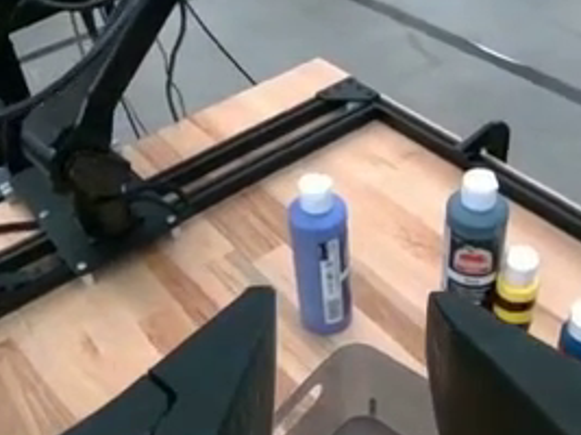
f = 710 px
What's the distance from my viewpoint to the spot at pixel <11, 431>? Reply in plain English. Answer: Seen from the camera, the spot at pixel <11, 431> lies at a depth of 24.2 in.
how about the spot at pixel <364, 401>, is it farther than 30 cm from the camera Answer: yes
